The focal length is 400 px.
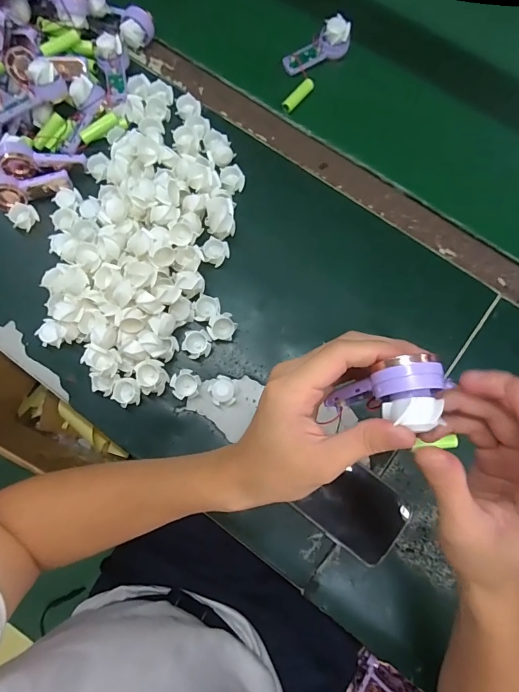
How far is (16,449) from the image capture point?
1.005 metres

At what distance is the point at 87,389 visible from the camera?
439mm

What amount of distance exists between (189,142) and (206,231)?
0.363 ft

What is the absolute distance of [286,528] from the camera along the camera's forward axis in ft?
1.365

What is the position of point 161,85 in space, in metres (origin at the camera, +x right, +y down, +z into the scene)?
(-0.122, -0.324, 0.511)

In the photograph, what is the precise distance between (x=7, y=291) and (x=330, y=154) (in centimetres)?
43.3

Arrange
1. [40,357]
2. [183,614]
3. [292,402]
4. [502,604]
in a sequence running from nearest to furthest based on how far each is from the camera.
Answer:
[292,402] → [502,604] → [183,614] → [40,357]

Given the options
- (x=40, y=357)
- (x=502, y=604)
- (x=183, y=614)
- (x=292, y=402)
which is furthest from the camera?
(x=40, y=357)

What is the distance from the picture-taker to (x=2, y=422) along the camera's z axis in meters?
0.942

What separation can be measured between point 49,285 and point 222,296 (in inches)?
7.46

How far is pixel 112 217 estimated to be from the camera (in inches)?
17.07

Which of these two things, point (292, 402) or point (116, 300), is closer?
point (292, 402)

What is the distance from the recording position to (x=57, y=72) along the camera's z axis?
0.468 m

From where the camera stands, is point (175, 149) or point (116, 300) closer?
point (116, 300)

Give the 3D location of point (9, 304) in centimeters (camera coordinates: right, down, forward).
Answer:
(-30.0, -4.9, 47.9)

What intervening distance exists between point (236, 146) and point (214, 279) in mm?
168

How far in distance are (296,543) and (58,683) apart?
0.239 metres

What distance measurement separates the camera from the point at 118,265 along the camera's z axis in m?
0.430

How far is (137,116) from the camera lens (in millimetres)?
497

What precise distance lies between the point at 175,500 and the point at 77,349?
230 millimetres

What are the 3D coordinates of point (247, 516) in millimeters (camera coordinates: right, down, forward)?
(-13, 187, 427)

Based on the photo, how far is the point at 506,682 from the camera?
26.2 cm
